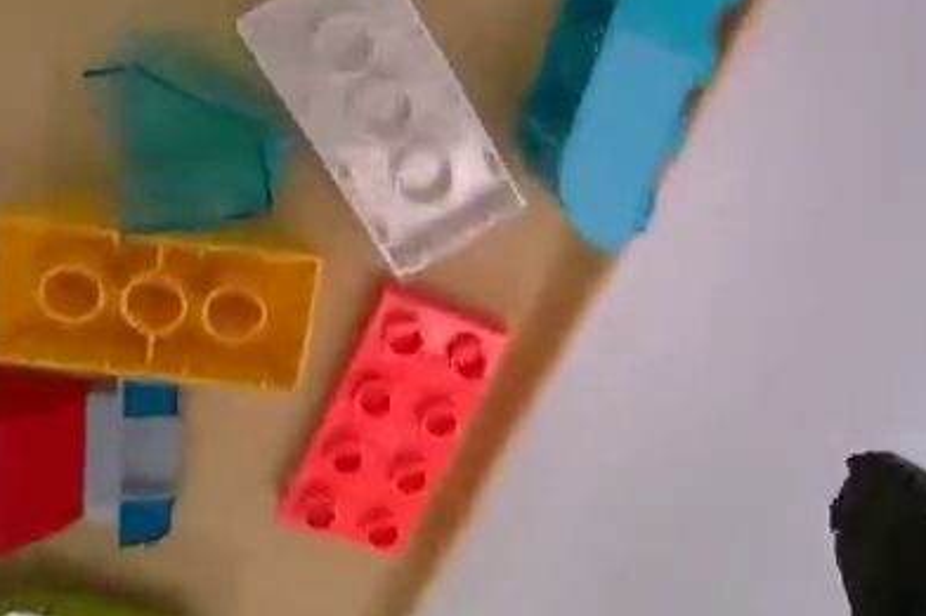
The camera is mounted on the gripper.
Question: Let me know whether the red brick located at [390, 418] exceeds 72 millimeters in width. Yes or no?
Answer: no

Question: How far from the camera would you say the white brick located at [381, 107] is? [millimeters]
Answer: about 185 millimeters

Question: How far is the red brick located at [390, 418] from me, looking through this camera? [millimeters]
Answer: about 210 millimeters

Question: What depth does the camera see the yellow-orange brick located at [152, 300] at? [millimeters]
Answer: about 185 millimeters

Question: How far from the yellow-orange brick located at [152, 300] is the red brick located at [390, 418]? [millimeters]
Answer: about 62 millimeters

